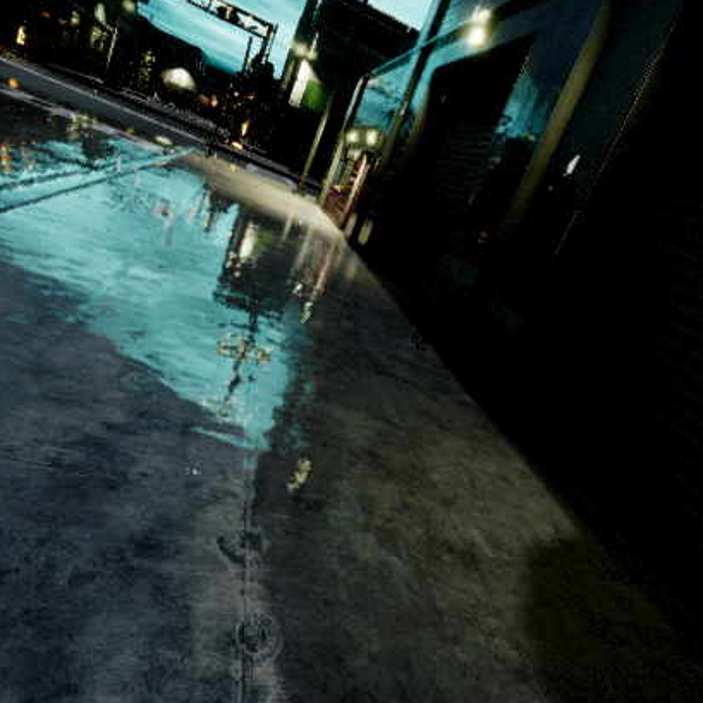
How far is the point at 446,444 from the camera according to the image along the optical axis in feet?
14.2

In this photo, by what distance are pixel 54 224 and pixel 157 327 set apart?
244cm

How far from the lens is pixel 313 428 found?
12.2 feet

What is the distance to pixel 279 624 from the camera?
2.11 metres

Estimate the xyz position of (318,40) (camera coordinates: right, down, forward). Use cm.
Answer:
(-289, -2841, 5041)

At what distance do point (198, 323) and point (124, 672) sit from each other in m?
3.30

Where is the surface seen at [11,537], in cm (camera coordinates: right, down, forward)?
(-122, 67, 205)

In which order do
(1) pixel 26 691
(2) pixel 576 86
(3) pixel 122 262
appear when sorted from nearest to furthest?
(1) pixel 26 691, (3) pixel 122 262, (2) pixel 576 86

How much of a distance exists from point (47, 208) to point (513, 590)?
6.13 m

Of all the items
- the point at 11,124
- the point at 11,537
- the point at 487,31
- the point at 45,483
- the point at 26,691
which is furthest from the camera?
the point at 11,124

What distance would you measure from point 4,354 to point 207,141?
40.1m

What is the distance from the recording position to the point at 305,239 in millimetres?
11733

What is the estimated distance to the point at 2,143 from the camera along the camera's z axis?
33.5ft

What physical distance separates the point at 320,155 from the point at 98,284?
47.8m

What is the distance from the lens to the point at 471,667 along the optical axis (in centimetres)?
225

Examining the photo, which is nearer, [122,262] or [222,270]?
[122,262]

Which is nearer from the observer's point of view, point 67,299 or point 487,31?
point 67,299

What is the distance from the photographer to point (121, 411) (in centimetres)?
307

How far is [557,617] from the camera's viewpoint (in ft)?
9.09

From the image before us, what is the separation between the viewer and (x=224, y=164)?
74.2 ft

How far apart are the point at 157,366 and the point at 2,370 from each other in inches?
35.3

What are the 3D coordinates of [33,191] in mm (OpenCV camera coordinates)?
(-3706, -1873, 6658)

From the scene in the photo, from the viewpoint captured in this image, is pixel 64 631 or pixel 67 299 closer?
pixel 64 631
